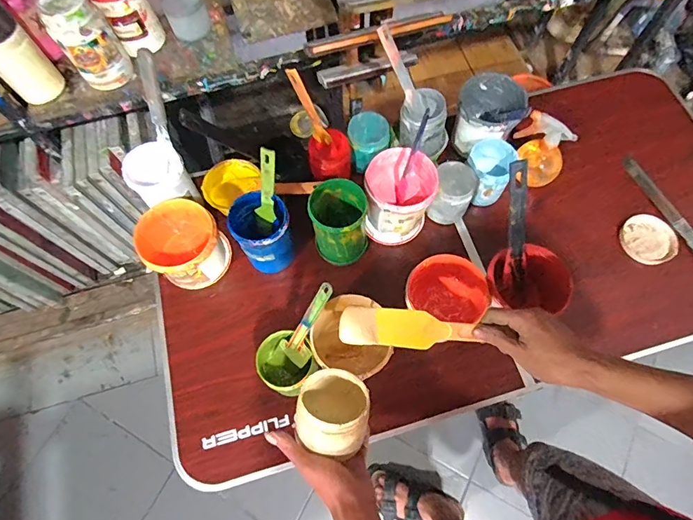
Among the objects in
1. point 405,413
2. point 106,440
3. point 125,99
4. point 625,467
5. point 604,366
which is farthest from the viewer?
point 106,440

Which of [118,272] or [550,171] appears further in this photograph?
[118,272]

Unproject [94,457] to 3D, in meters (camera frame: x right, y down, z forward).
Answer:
(-0.791, 0.621, 1.321)

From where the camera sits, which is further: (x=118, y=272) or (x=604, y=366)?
(x=118, y=272)

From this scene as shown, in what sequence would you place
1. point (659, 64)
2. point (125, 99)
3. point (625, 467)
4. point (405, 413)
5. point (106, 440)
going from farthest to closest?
point (659, 64)
point (106, 440)
point (625, 467)
point (125, 99)
point (405, 413)

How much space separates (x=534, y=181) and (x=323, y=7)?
0.606 metres

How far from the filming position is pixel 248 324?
772mm

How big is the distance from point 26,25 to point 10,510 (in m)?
1.333

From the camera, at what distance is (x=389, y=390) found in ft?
2.495

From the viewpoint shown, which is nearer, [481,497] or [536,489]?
[536,489]

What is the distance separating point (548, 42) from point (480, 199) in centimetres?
126.3

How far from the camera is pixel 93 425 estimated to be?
135.8 cm

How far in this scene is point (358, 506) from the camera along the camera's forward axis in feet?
1.571

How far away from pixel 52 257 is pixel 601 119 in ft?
4.945

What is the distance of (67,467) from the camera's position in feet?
4.297

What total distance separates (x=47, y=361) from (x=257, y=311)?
109.7 centimetres

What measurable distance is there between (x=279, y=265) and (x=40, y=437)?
45.79 inches

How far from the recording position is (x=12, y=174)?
37.58 inches

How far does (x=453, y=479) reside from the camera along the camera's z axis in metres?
1.283

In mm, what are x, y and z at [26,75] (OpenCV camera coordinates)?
(-608, -351, 797)

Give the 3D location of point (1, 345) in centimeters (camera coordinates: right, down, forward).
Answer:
(-113.4, 28.2, 138.4)

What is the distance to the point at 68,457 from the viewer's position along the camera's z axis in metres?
1.320

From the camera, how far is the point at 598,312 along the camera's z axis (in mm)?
754
